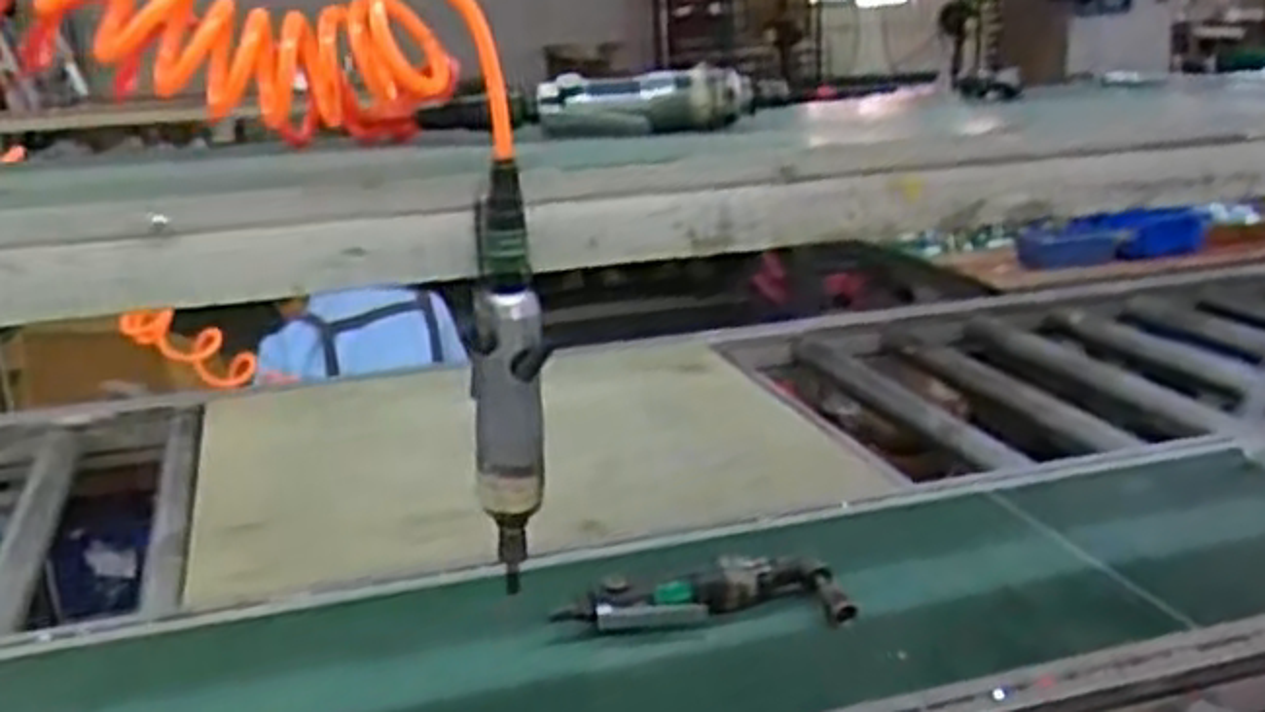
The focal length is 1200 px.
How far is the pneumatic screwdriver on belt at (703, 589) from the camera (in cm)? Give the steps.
Edges: (548, 618), (857, 606)
Actual size parallel to the image plane ≈ 25.6 cm
Apparent size = sqrt((857 - 548)^2 + (618 - 606)^2) = 309 px
Distance from the camera = focal length * actual size / apparent size = 1200 * 25.6 / 309 = 99.4 cm
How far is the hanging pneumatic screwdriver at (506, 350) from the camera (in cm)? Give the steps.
Edges: (517, 167), (504, 564)
Actual size parallel to the image plane ≈ 23.8 cm
Apparent size = sqrt((517 - 504)^2 + (564 - 167)^2) = 397 px
Distance from the camera = focal length * actual size / apparent size = 1200 * 23.8 / 397 = 71.9 cm
